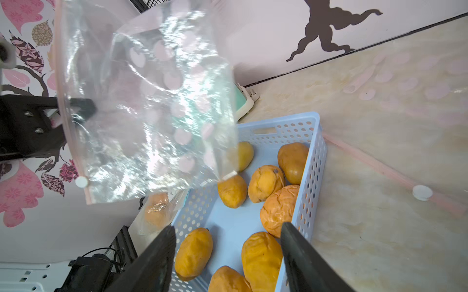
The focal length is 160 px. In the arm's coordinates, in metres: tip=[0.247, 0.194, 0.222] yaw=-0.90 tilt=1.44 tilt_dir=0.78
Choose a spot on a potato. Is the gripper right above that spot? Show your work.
Potato: pixel (194, 253)
Going straight down, the gripper lands: below the picture
Error right in the picture ≈ -0.199 m
Error up in the picture ≈ 0.082 m
Picture right, in the arm's axes = (cos(yaw), sin(yaw)) = (cos(-0.90), sin(-0.90)) = (0.622, -0.783)
Picture up, in the arm's axes = (-sin(yaw), cos(yaw)) = (0.783, 0.622)
Move = error right * picture right + error up * picture up = -0.199 * (0.622, -0.783) + 0.082 * (0.783, 0.622) = (-0.060, 0.207) m
Goal = tip + move = (0.247, 0.194) + (-0.060, 0.207) = (0.187, 0.401) m
Length of the move = sqrt((-0.060)^2 + 0.207^2) = 0.216 m
Lined up (within 0.02 m)? 0.216 >= 0.02, so no
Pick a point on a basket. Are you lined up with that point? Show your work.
Basket: pixel (231, 224)
Going straight down, the gripper lands: below the picture
Error right in the picture ≈ -0.145 m
Error up in the picture ≈ 0.138 m
Picture right, in the arm's axes = (cos(yaw), sin(yaw)) = (cos(-0.90), sin(-0.90)) = (0.622, -0.783)
Picture up, in the arm's axes = (-sin(yaw), cos(yaw)) = (0.783, 0.622)
Move = error right * picture right + error up * picture up = -0.145 * (0.622, -0.783) + 0.138 * (0.783, 0.622) = (0.018, 0.199) m
Goal = tip + move = (0.247, 0.194) + (0.018, 0.199) = (0.265, 0.393) m
Length of the move = sqrt(0.018^2 + 0.199^2) = 0.200 m
Lined up (within 0.02 m)? 0.200 >= 0.02, so no
